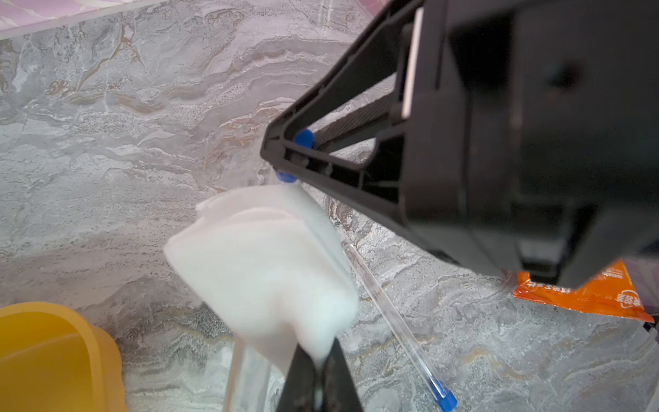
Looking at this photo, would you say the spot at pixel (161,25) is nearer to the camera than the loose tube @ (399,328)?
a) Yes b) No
b

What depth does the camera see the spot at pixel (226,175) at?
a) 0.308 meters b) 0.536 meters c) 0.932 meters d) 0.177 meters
a

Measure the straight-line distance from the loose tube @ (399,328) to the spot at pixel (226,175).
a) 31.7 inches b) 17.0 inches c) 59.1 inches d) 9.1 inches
d

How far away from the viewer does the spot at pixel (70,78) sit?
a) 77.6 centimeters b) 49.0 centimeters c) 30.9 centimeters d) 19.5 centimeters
c

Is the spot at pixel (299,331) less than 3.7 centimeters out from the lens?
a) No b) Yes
a

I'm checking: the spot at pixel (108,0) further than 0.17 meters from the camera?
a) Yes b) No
a

